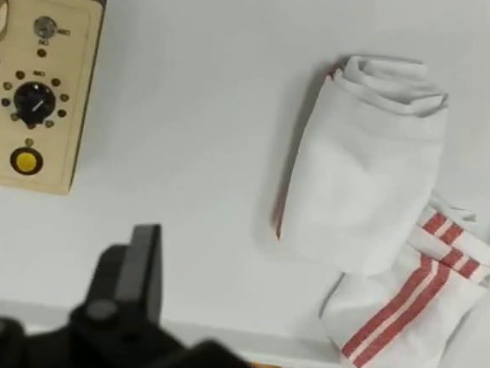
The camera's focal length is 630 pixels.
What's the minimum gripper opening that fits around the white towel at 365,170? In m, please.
I'd say 0.103 m.
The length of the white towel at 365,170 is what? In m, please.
That's around 0.172 m.
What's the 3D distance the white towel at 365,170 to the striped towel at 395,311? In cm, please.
The distance is about 17.2 cm.
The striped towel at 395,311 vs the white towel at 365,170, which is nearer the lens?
It looks like the white towel is nearer.
